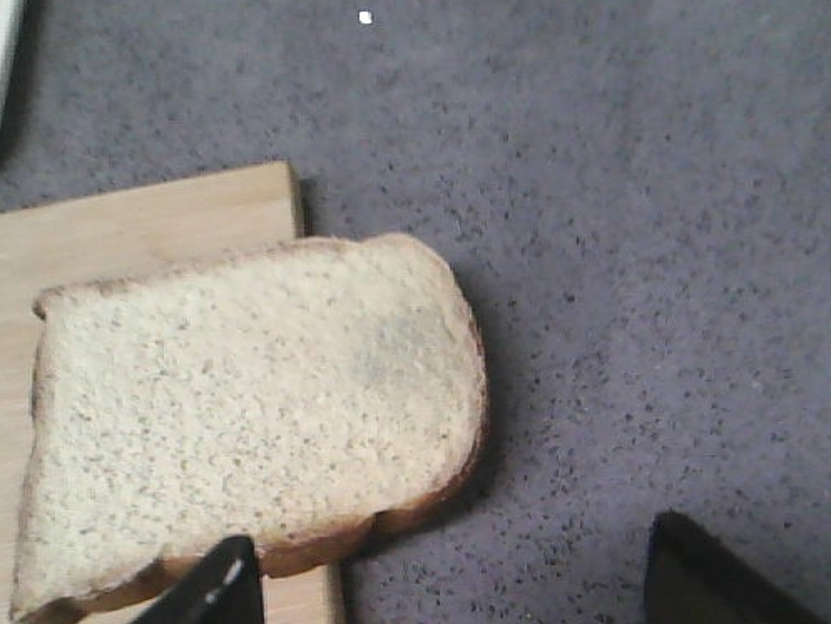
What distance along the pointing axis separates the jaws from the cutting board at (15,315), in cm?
18.6
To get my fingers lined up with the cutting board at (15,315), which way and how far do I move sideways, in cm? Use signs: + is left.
+15.9
